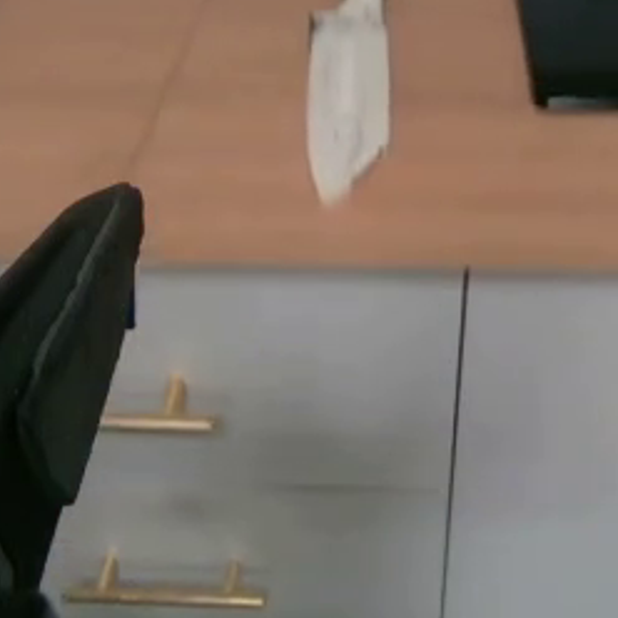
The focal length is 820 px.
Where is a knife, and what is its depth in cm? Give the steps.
Pixel: (350, 71)
Edge pixels: (310, 62), (387, 62)
Apparent size = 387 - 310 = 77 px
Real size: about 3.7 cm
Depth = focal length * real size / apparent size = 820 * 3.7 / 77 = 39.4 cm
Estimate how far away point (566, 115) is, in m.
0.394
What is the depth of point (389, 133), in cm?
37.8
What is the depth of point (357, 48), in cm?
38.4
